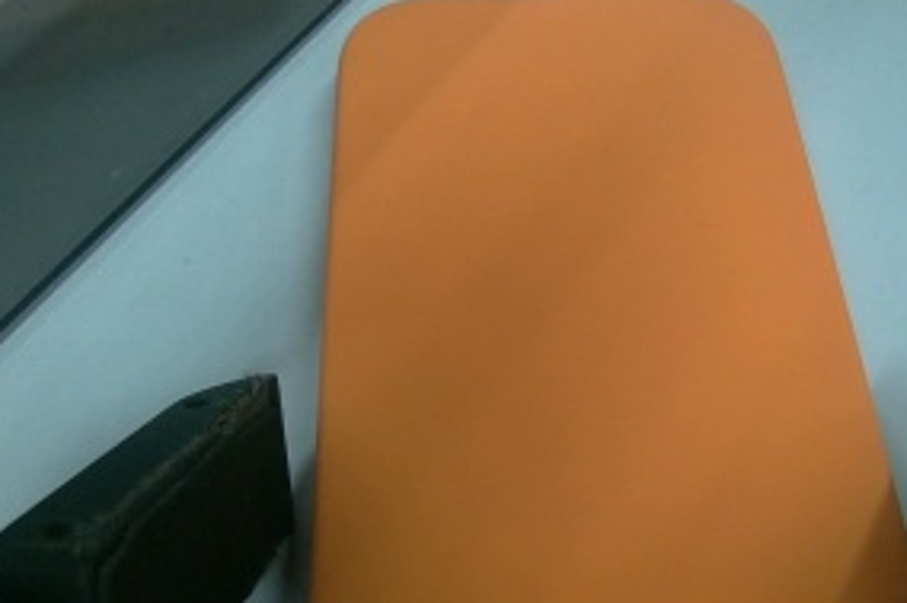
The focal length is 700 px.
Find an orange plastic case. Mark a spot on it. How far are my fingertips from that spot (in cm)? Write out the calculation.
Where the fingertips would meet: pixel (615, 403), depth ~ 11.4 cm
Orange plastic case: pixel (608, 524), depth ~ 8.7 cm
Forward = object depth - fingertip depth = 8.7 - 11.4 = -2.7 cm
Right of the fingertips ~ -0.3 cm
Down from the fingertips ~ 1.3 cm
Distance = sqrt(forward**2 + right**2 + down**2) = sqrt((-2.7)**2 + (-0.3)**2 + 1.3**2) = 3.0 cm
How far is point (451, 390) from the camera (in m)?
0.09
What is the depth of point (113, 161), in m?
0.12
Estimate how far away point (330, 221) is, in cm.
10.3
